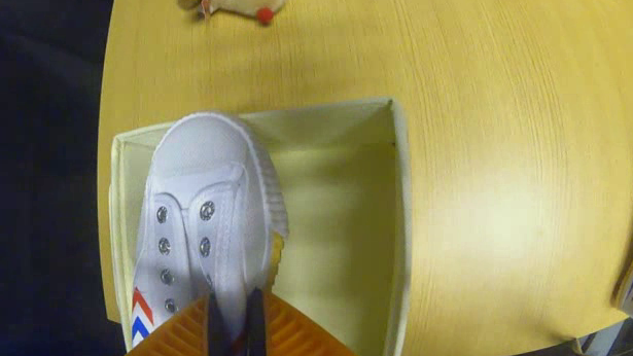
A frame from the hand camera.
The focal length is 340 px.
* **depth at the open box at [385, 214] (m):** 0.334
* **the counter at [498, 90] vs the white shoe at [202, 208] closest:** white shoe
* **the spot at [13, 210]/the spot at [47, 174] farther from lens:** spot at [47, 174]
* **the spot at [324, 336] depth (from camera) (m):** 0.108
* **Euclidean the spot at [47, 174]–the open box at [385, 214] (m):** 0.817
* **depth to the spot at [475, 144] (m):** 0.317
* **lens-to-spot at [57, 79] distance (m):** 0.666
* **the counter at [498, 90] to the spot at [403, 83] dist (m):** 0.106
